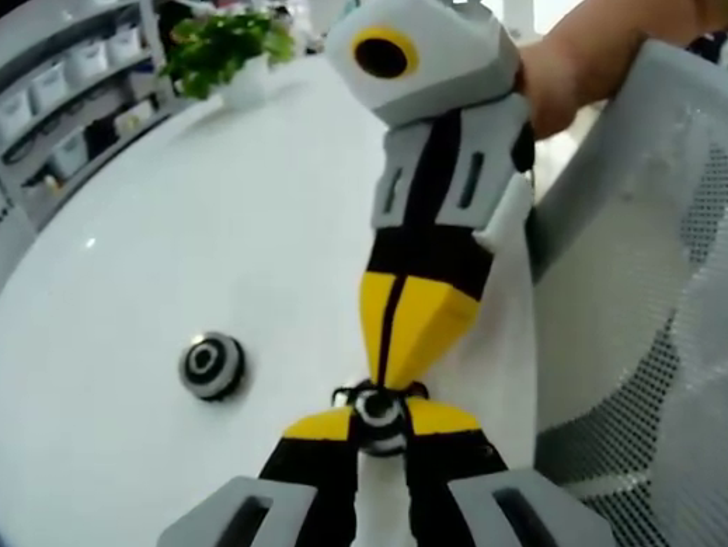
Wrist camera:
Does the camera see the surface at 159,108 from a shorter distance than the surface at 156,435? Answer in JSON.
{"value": false}

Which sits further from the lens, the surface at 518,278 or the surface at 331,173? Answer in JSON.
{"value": "surface at 331,173"}

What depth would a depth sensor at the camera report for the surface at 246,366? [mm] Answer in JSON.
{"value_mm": 168}

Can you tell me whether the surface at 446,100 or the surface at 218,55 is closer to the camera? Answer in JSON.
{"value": "surface at 446,100"}

